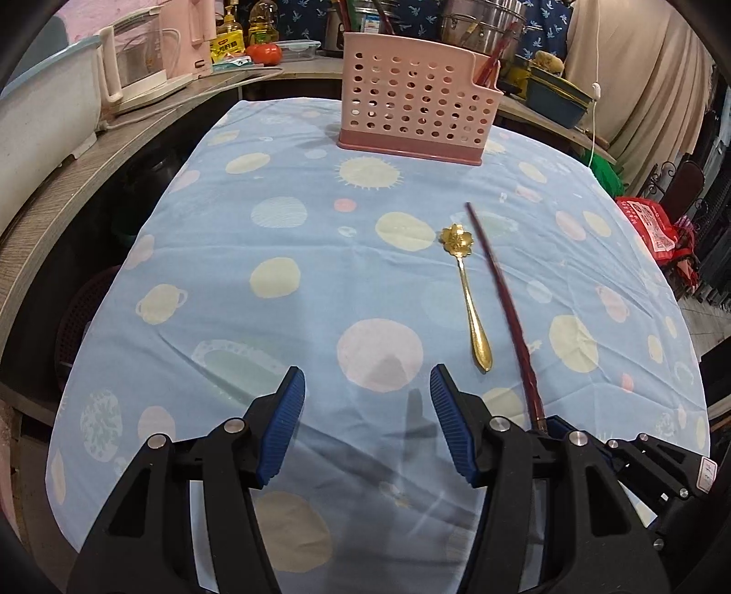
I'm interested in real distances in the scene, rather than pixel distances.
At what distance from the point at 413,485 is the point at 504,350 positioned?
101mm

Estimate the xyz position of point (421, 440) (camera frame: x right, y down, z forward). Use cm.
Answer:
(2.9, 7.4, 13.0)

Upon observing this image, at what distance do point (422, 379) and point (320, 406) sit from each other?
0.057m

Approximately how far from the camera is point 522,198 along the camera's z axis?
0.276 metres

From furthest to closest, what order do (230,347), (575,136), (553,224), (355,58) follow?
(575,136) > (553,224) > (355,58) > (230,347)

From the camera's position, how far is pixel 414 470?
4.74 inches

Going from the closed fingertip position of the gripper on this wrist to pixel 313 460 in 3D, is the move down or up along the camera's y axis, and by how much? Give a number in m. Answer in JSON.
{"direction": "down", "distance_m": 0.046}

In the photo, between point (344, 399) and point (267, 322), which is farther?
point (267, 322)

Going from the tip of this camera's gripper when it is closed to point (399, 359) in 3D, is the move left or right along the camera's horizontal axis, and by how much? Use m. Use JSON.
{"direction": "right", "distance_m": 0.019}

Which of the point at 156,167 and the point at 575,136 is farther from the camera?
the point at 575,136

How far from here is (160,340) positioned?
0.145m

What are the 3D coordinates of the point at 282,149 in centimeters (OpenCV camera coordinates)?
(-10.0, -17.6, 29.3)

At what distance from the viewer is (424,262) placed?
0.202 metres

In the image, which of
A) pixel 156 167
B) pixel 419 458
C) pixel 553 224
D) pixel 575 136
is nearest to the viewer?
pixel 419 458

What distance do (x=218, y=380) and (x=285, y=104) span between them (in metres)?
0.477

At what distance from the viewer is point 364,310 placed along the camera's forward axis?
0.569 feet

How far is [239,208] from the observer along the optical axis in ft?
0.732

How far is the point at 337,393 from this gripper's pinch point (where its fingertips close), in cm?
2.5

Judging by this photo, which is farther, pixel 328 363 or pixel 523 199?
pixel 523 199

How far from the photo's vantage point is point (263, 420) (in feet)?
0.262

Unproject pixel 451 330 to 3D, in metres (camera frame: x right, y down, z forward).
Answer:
(0.054, 0.021, 0.170)

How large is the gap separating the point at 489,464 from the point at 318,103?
1.735 ft

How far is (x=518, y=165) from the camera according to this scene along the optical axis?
335mm

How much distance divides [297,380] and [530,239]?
240mm

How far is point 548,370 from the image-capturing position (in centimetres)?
15.6

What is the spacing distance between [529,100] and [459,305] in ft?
2.795

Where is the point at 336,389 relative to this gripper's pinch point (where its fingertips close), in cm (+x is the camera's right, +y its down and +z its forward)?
(-1.5, 1.4, 1.3)
